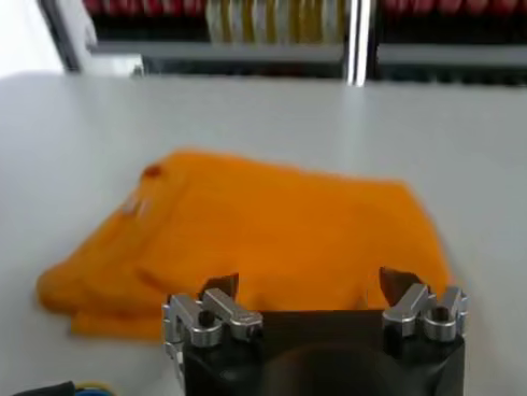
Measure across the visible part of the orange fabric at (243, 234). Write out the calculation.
Actual span ≈ 31.3 cm
Opposite edges: (66, 260), (422, 209)
Span in the image = √((422 − 66)² + (260 − 209)²) = 360 px
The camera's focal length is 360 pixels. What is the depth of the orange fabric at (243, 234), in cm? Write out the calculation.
Distance = focal length × actual span ÷ span in the image = 360 × 31.3 ÷ 360 = 31.3 cm
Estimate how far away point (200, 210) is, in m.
0.337
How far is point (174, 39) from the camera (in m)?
1.165
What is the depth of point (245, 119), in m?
0.512
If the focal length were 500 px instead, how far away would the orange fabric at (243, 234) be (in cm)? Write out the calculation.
Distance = focal length × actual span ÷ span in the image = 500 × 31.3 ÷ 360 = 43.5 cm
